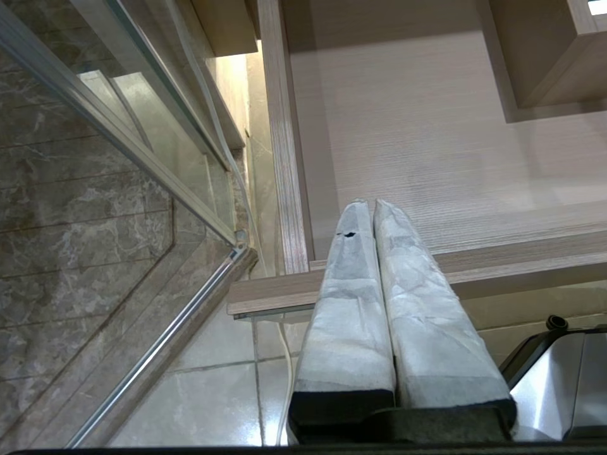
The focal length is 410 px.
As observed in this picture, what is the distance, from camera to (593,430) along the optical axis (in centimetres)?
37.2

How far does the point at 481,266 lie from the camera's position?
219 millimetres

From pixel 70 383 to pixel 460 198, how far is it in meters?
0.609

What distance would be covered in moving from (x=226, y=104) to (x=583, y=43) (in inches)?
17.19

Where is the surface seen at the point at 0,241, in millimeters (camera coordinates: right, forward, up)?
(-491, 704, -23)

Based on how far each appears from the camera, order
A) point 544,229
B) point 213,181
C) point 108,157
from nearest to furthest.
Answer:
1. point 544,229
2. point 213,181
3. point 108,157

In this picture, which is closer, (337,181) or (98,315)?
(337,181)

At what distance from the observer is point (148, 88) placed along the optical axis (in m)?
0.421

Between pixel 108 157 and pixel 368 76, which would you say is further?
pixel 108 157

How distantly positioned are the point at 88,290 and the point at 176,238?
154mm

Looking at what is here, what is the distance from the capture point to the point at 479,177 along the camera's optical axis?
0.434m

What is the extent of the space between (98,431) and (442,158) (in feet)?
1.962

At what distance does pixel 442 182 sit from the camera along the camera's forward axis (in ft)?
1.427

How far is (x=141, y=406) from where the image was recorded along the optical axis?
63.2cm

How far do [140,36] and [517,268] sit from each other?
15.19 inches

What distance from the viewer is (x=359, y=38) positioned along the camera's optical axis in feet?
1.603

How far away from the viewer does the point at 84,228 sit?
0.701 meters

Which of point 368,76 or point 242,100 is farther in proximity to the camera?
point 242,100

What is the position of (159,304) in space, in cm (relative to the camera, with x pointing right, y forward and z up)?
(-22.1, 64.7, -12.0)

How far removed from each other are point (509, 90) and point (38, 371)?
75.3 cm

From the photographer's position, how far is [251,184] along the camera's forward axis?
28.47 inches

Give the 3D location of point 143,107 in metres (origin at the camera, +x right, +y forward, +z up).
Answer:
(-0.149, 0.397, 0.112)

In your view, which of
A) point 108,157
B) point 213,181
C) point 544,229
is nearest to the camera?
point 544,229
